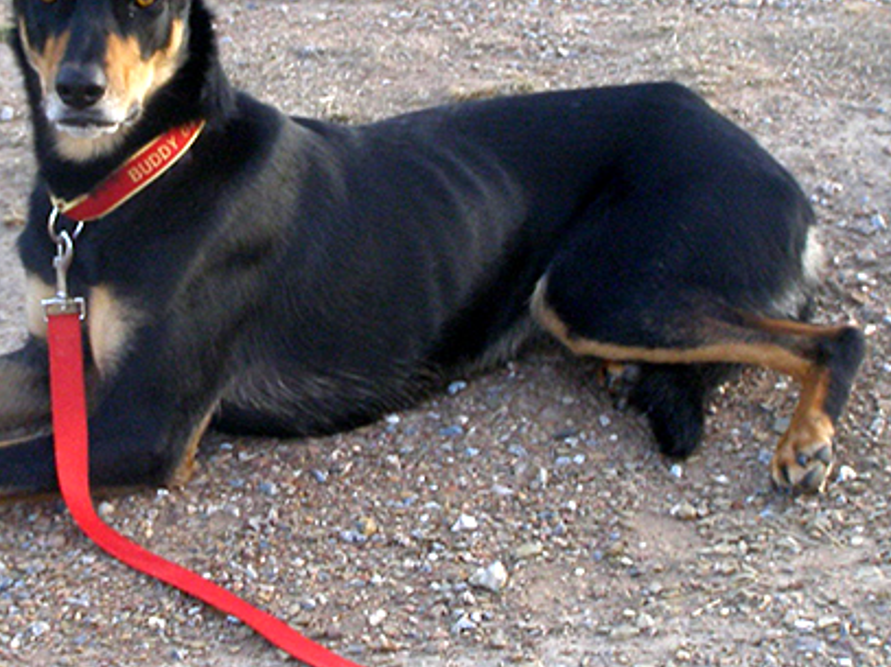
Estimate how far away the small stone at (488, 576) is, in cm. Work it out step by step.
Edges: (469, 576), (508, 576)
True size ≈ 9.8 cm
Size in pixels = 508 − 469 = 39 px
Focal length ≈ 1490 px
Distance from the camera = focal length × true size ÷ size in pixels = 1490 × 9.8 ÷ 39 = 374.4 cm
